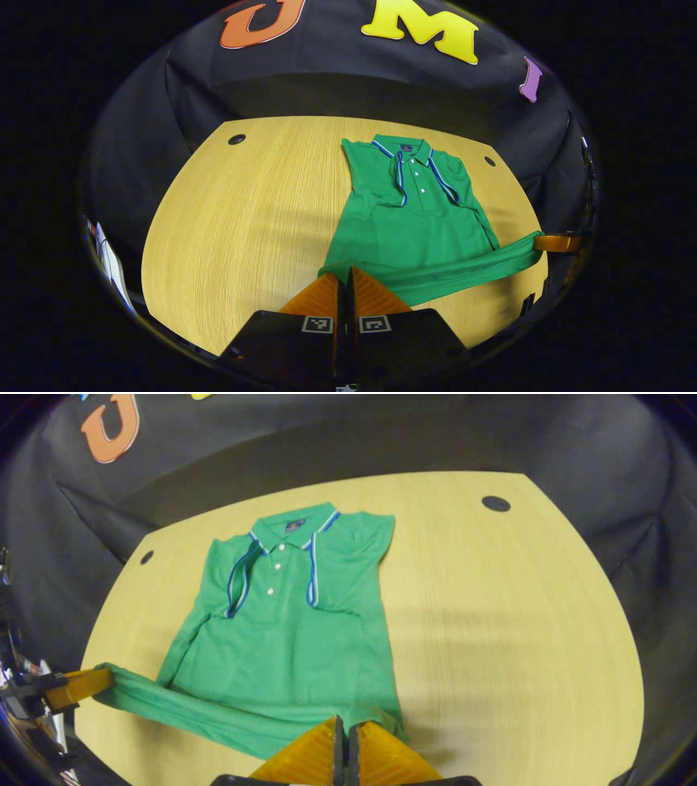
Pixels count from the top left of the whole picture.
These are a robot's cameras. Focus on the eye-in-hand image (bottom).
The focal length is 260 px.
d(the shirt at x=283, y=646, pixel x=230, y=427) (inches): 20.0
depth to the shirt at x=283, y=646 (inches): 11.0
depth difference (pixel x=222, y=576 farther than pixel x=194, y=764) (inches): 7.7
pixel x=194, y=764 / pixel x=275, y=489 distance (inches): 24.6
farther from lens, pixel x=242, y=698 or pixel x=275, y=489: pixel x=275, y=489
